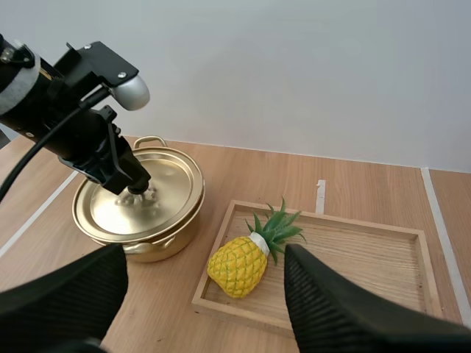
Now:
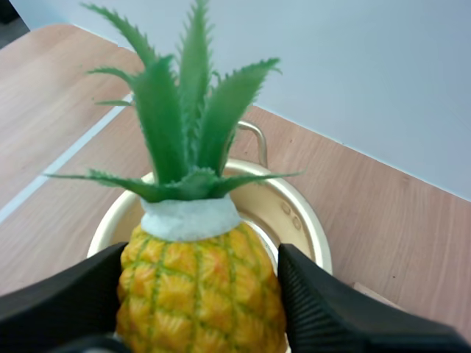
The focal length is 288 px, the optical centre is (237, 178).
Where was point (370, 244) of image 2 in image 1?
[244, 187]
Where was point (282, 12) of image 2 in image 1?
[161, 85]
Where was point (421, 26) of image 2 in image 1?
[218, 74]
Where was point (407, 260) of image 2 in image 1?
[266, 189]
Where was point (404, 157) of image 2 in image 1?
[254, 140]
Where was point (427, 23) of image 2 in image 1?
[220, 73]
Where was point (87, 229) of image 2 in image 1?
[76, 225]
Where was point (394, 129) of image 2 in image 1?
[240, 127]
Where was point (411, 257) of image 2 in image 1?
[267, 187]
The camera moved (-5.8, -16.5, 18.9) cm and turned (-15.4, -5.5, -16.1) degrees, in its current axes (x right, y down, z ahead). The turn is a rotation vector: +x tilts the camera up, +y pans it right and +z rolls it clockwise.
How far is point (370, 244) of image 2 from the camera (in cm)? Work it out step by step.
Match in image 1: (244, 187)
Lens distortion: small
Without the rotation = (244, 187) rotated by (15.4, 5.5, 16.1) degrees = (280, 115)
Parallax in y = 115 - 244 = -129 px
Pixels from centre = 115 - 178 = -63 px
Depth = (focal length * move down - pixels from centre * move ahead) / parallax = (288 * (-16.5) - (-63) * 18.9) / (-129) = (-4752 - (-1190.7)) / (-129) = -3561.3 / (-129) = 27.6 cm
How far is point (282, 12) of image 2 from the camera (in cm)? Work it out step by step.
Match in image 1: (161, 85)
Lens distortion: small
Without the rotation = (161, 85) rotated by (15.4, 5.5, 16.1) degrees = (225, -24)
Parallax in x = 225 - 282 = -57 px
Pixels from centre = 225 - 237 = -12 px
Depth = (focal length * move right - pixels from centre * move ahead) / parallax = (288 * (-5.8) - (-12) * 18.9) / (-57) = (-1670.4 - (-226.8)) / (-57) = -1443.6 / (-57) = 25.3 cm
